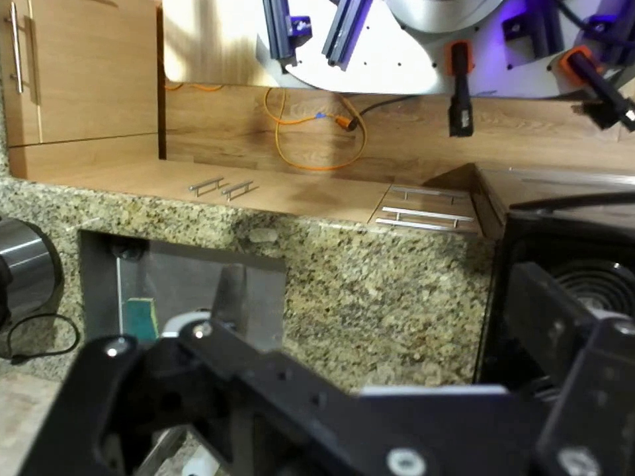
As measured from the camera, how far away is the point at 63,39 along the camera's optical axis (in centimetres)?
127.5

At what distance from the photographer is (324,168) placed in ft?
5.939

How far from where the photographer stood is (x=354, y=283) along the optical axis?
992 mm

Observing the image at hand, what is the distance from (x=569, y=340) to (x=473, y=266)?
2.712 feet

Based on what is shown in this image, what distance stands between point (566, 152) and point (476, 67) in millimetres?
1218

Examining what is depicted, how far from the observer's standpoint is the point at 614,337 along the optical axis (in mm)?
118

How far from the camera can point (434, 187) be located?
5.681ft

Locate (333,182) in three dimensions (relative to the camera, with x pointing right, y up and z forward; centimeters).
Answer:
(5.0, 18.6, 161.5)

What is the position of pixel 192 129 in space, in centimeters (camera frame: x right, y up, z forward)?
(-49.2, 42.6, 188.5)

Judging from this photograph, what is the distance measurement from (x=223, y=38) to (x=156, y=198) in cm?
53.5

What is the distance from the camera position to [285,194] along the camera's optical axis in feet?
4.167

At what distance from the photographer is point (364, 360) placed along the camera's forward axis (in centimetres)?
103.7

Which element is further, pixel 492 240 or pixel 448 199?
pixel 448 199

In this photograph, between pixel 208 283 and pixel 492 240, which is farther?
pixel 208 283

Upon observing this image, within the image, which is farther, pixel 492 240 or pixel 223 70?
pixel 492 240

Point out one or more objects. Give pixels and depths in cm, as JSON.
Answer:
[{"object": "counter", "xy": [379, 297], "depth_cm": 98.8}]

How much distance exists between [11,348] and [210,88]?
3.645 feet

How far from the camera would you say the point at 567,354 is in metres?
0.132
